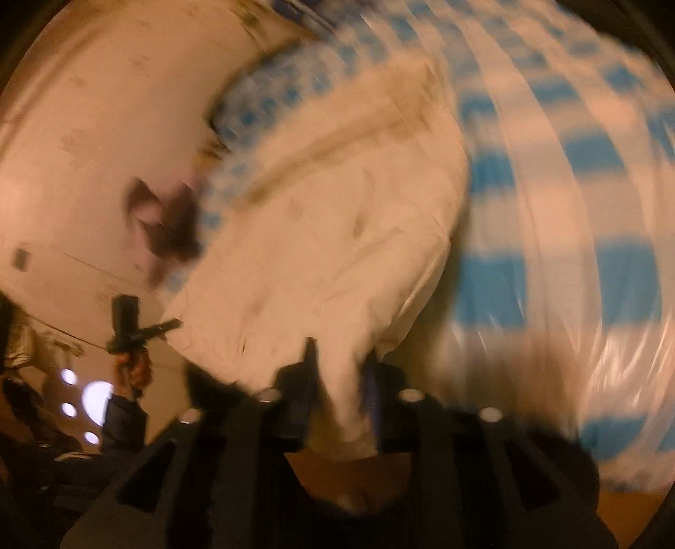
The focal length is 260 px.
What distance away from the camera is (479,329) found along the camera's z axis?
17.0 centimetres

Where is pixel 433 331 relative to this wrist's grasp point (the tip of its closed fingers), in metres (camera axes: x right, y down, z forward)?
(0.078, 0.003, 0.070)

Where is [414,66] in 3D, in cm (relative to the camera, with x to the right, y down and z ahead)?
(11.9, -33.1, 28.5)

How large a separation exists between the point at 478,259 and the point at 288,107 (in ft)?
2.424

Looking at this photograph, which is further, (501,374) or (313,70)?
(313,70)

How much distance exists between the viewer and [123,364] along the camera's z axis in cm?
34.1

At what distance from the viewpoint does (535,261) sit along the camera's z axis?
149 millimetres

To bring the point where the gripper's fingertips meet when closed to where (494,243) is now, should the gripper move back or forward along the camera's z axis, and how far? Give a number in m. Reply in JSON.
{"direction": "forward", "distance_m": 0.051}

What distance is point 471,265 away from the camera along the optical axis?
0.190 m

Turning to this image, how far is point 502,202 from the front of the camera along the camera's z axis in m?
0.186

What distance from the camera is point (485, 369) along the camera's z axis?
6.26 inches

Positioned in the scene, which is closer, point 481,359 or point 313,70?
point 481,359

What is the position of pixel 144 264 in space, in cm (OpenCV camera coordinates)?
(-62.7, -5.7, 68.3)

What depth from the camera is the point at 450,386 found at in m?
0.174

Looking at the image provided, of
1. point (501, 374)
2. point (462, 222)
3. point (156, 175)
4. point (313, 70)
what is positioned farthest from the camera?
point (156, 175)

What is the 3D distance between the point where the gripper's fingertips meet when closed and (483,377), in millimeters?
114

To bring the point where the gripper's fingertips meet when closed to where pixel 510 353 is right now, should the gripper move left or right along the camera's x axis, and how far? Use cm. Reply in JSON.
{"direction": "right", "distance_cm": 12.0}

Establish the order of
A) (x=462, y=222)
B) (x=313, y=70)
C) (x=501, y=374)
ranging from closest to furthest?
(x=501, y=374), (x=462, y=222), (x=313, y=70)

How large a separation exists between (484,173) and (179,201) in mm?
809

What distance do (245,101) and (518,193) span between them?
2.832ft

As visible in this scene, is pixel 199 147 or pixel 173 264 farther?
pixel 199 147

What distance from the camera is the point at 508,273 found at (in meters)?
0.164

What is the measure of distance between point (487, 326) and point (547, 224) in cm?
9.4

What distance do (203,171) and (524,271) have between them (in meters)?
1.090

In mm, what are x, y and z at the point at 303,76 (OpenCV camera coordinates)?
(-102, -630, 611)

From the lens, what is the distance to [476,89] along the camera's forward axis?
9.55 inches

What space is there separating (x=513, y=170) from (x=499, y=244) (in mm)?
82
